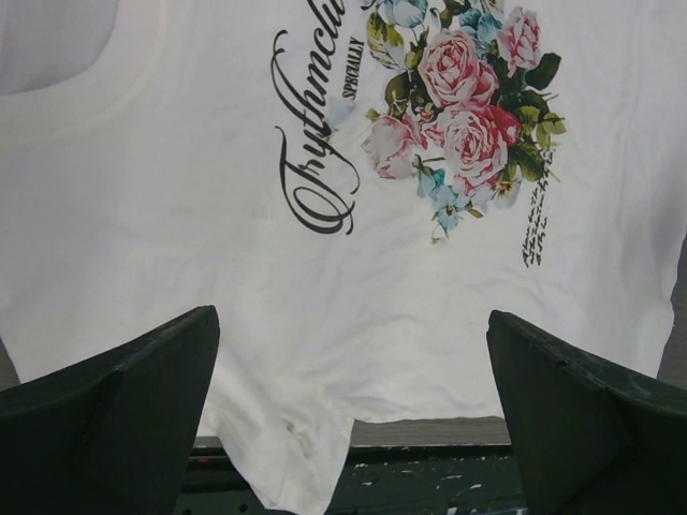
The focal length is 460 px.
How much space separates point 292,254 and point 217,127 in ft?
0.33

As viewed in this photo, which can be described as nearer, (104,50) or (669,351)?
(104,50)

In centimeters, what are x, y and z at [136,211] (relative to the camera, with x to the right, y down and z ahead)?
(-12.7, -2.8, 28.9)

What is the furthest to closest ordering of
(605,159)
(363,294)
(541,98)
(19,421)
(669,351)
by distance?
(669,351)
(605,159)
(541,98)
(363,294)
(19,421)

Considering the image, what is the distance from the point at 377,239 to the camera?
36.2cm

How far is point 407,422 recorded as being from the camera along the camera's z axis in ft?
1.33

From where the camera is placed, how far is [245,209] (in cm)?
31.6

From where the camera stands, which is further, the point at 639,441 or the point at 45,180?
the point at 45,180

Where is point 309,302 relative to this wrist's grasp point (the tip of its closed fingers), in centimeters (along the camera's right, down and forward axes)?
(-2.7, 1.4, 19.8)

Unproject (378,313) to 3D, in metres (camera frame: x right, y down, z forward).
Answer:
(0.028, 0.045, 0.373)

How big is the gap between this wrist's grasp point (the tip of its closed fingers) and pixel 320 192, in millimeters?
199

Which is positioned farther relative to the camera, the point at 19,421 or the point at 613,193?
the point at 613,193

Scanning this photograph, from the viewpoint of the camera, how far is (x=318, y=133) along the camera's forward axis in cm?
32.6

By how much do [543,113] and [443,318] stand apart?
0.21 meters

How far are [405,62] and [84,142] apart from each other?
22.4 centimetres

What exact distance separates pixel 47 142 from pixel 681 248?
633 millimetres

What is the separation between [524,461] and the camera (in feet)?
0.37

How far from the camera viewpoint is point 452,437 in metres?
0.43

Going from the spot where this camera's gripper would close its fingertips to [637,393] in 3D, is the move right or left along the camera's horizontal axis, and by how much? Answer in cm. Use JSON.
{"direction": "right", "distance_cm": 4.7}

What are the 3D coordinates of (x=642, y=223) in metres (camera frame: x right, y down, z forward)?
(0.330, -0.037, 0.497)

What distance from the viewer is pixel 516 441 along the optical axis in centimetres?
11.9

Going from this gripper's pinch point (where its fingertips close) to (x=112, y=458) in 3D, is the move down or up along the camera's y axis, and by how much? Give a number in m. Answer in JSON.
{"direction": "down", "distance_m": 0.018}

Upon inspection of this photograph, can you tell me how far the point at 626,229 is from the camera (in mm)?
486

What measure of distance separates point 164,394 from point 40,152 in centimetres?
22.0

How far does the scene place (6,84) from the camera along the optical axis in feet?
0.83

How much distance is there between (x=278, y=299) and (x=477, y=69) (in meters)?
0.24

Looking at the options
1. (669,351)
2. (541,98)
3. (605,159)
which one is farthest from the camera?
(669,351)
